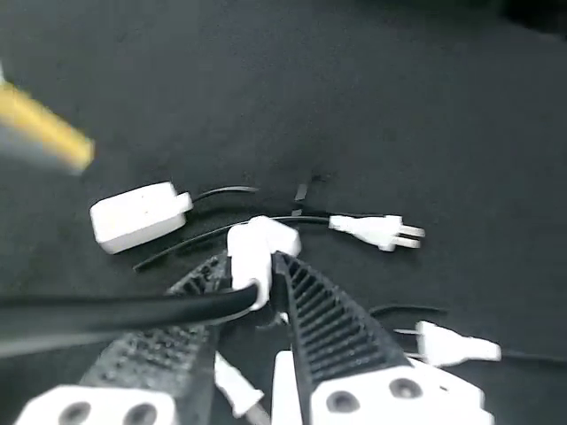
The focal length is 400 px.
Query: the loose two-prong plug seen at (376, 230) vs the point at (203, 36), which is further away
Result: point at (203, 36)
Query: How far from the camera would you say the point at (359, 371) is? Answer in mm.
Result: 84
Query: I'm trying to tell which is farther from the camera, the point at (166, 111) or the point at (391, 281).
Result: point at (166, 111)
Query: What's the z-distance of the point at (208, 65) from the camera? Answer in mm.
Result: 338
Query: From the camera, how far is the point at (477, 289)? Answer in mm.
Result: 245
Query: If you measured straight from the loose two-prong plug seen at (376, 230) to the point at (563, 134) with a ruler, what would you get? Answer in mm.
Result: 181
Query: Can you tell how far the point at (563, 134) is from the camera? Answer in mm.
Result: 306
